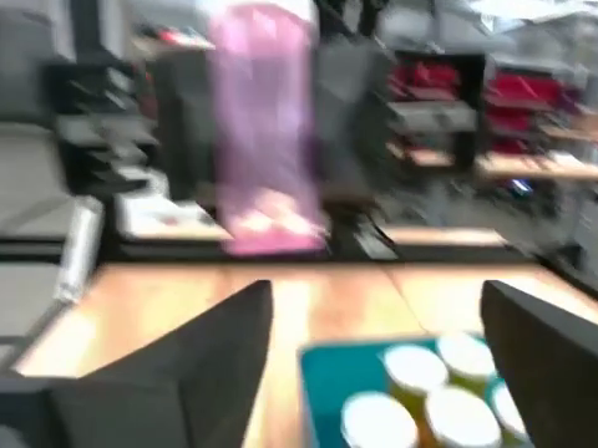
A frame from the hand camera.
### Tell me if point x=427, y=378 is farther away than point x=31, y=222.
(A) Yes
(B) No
(B)

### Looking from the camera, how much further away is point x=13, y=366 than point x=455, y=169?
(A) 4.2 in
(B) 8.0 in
(B)

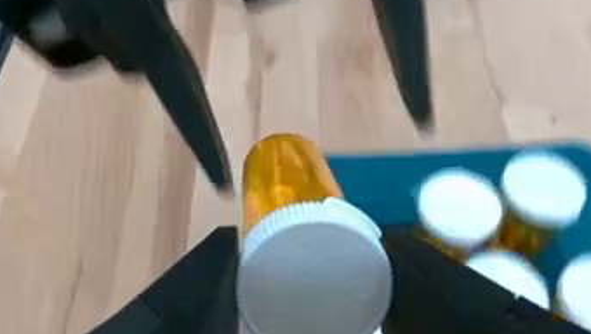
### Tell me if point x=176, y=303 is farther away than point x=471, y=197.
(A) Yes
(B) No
(B)

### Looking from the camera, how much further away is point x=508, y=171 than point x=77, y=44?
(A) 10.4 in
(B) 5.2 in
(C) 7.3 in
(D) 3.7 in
(B)

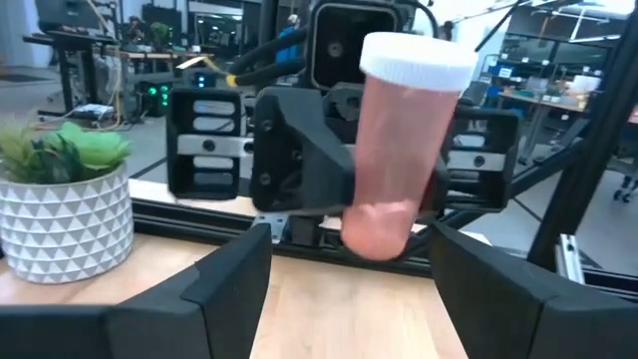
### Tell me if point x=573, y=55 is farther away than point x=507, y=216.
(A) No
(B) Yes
(B)

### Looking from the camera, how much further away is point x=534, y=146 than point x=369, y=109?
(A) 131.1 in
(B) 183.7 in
(B)

